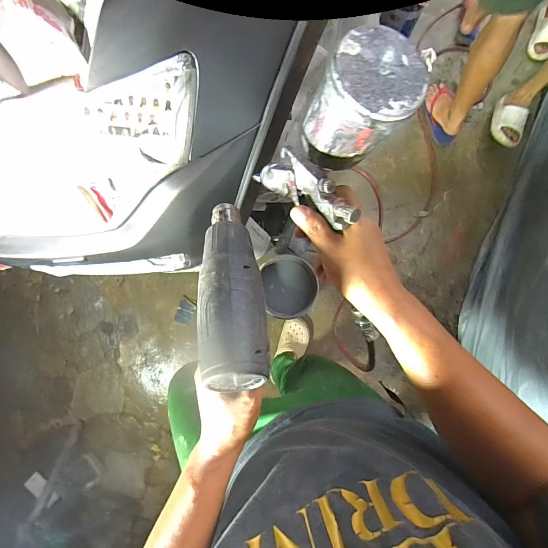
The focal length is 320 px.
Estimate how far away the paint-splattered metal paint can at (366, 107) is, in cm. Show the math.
Edges: (400, 33), (329, 169)
Physical size ≈ 13.7 cm
Size in the image = √((400 − 329)² + (169 − 33)²) = 153 px
Distance = focal length × physical size ÷ size in the image = 320 × 13.7 ÷ 153 = 28.7 cm
